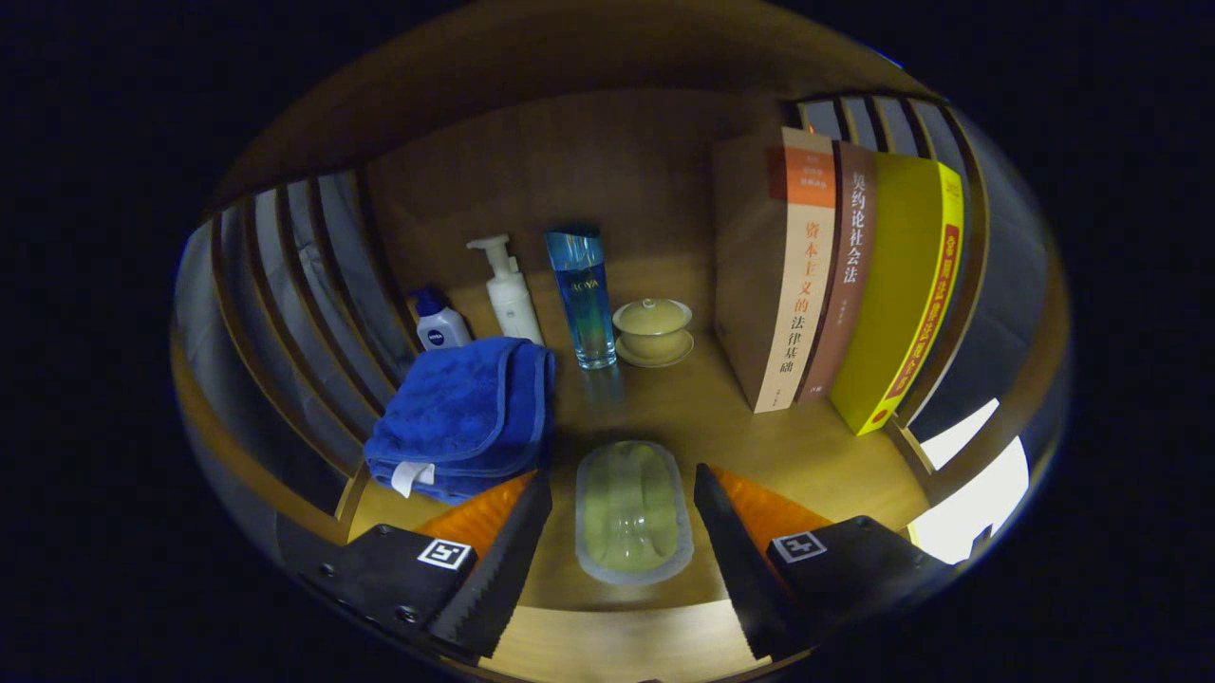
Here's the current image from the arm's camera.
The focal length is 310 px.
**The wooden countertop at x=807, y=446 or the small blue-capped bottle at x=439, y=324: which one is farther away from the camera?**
The small blue-capped bottle

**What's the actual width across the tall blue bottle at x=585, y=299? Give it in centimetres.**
About 4.6 cm

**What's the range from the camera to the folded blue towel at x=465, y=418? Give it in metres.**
About 0.217 m

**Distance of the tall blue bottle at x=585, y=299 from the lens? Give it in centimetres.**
About 30.5 cm

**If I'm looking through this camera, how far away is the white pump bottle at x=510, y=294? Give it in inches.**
About 12.6 in

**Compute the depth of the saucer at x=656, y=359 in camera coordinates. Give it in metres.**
About 0.339 m

